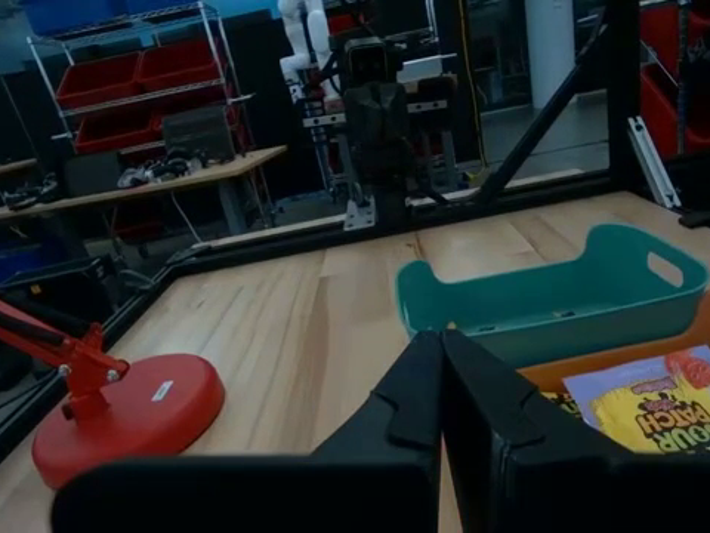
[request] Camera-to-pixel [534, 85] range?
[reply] The distance from the camera to pixel [534, 85] comes out to 165.7 inches.
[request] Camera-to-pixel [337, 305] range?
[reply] The distance from the camera to pixel [337, 305] comes out to 22.0 inches.
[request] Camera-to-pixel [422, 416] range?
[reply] The distance from the camera to pixel [422, 416] comes out to 2.6 inches.
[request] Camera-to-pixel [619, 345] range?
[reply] The distance from the camera to pixel [619, 345] comes out to 11.3 inches.
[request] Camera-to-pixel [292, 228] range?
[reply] The distance from the camera to pixel [292, 228] comes out to 34.1 inches.
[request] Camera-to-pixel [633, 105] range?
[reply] The distance from the camera to pixel [633, 105] comes out to 26.6 inches.
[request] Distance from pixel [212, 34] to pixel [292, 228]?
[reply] Straight-line distance, pixel [292, 228] to pixel [212, 34]: 125.6 inches.
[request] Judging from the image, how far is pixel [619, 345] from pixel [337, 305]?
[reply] Pixel [619, 345] and pixel [337, 305] are 12.9 inches apart.
